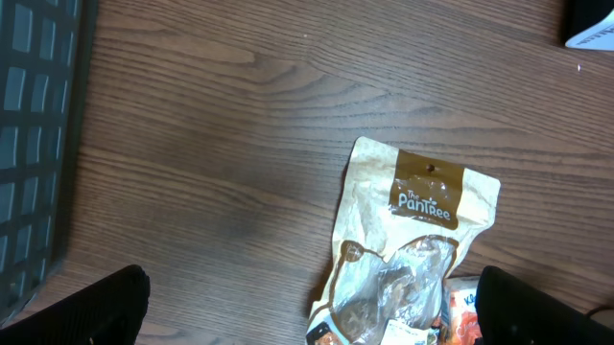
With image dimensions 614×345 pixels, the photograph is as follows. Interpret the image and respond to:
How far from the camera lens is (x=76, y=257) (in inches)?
11.85

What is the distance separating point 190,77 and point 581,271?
1.483 feet

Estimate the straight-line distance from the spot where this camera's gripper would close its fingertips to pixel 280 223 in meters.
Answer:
0.215

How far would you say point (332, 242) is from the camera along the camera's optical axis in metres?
0.308

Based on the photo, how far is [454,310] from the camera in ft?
0.999

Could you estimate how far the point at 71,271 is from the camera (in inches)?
11.91

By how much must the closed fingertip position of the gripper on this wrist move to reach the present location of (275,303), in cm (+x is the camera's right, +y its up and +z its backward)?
(-3.2, -9.9, -22.3)

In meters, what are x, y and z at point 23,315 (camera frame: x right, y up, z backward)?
(-0.281, -0.141, -0.306)

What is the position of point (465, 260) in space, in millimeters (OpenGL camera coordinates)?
(165, -91, -324)

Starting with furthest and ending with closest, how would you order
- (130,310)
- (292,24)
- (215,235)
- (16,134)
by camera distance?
(215,235)
(292,24)
(16,134)
(130,310)

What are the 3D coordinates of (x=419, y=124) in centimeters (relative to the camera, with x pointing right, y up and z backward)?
(10.9, 4.8, -30.4)

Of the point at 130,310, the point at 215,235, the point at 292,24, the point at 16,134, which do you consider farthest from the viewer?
the point at 215,235

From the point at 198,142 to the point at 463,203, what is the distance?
0.853ft

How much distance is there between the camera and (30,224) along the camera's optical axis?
226 mm

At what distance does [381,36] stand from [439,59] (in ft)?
0.200

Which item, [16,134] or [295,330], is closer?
[16,134]

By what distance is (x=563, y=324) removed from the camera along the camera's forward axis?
6.2cm

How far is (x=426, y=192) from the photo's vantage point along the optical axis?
294 mm

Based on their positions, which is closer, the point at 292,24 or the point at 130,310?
the point at 130,310

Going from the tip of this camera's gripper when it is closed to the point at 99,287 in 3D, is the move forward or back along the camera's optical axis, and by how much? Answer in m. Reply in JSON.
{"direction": "back", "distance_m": 0.021}

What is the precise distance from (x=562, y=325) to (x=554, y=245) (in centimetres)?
34.3

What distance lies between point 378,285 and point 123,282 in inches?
10.28

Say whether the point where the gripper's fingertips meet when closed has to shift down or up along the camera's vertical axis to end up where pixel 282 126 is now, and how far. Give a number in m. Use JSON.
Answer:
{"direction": "up", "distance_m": 0.078}

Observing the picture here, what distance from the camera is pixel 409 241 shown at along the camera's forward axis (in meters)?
0.293

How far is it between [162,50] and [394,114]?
0.224m

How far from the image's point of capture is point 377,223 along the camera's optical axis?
291 millimetres
